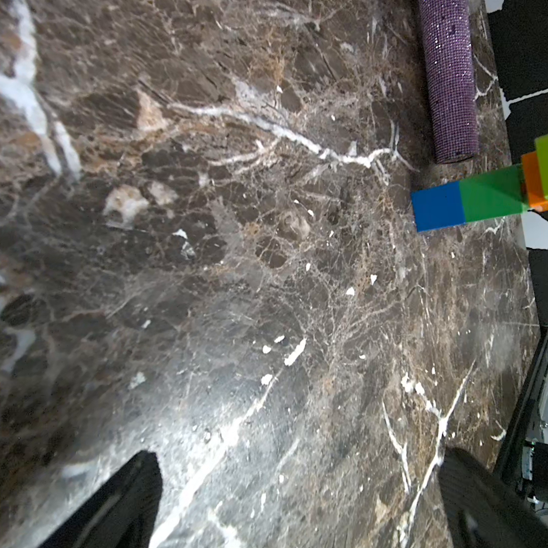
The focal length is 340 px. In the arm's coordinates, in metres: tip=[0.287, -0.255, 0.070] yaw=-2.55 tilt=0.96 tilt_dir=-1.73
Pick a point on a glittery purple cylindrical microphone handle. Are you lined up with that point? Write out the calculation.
Glittery purple cylindrical microphone handle: pixel (449, 75)
Spot straight below the gripper: (197, 426)
Error right in the image ≈ 0.215 m
Error up in the image ≈ 0.248 m
Image right, in the arm's axes = (cos(yaw), sin(yaw)) = (cos(-2.55), sin(-2.55)) = (-0.830, -0.558)
Image up, in the arm's axes = (-sin(yaw), cos(yaw)) = (0.558, -0.830)
Move = error right × image right + error up × image up = 0.215 × (-0.830, -0.558) + 0.248 × (0.558, -0.830) = (-0.040, -0.326) m
Goal = tip + move = (0.287, -0.255) + (-0.040, -0.326) = (0.247, -0.581) m
Length of the move = √((-0.040)² + (-0.326)²) = 0.328 m
Lined up (within 0.02 m)? 0.328 ≥ 0.02, so no
